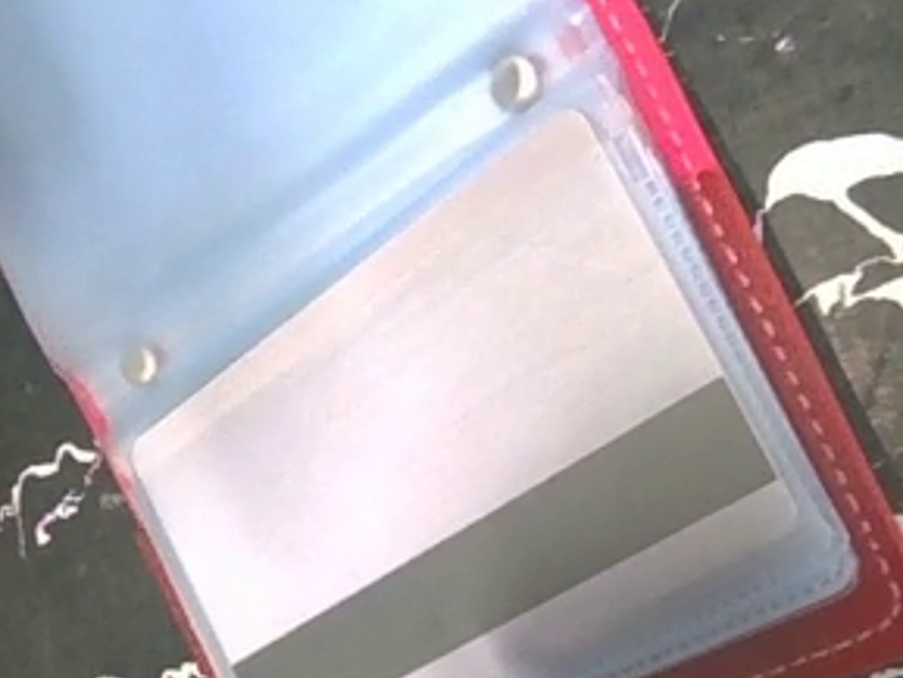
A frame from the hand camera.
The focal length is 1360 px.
Operator: Which side should I shove the card holder at (264, 26) from, left or right, so it slides out of the frame across the closer side edge?
A: right
B: left
Robot: A
Operator: Suppose a fan blew on the card holder at (264, 26) from the side that faces away from the centre of the picture. Which way would it get pushed, left or right?
A: right
B: left
Robot: A
